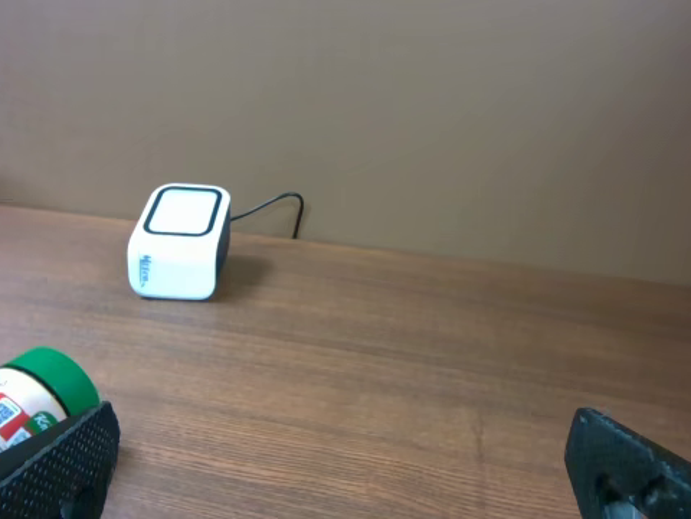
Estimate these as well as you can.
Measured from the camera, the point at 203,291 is 47.7 centimeters away.
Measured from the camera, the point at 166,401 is 35.4 centimeters away.
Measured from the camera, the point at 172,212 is 49.6 centimeters away.
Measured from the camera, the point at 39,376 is 27.6 centimeters away.
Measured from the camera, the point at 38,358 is 28.6 centimeters away.
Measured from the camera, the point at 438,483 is 30.6 centimeters away.
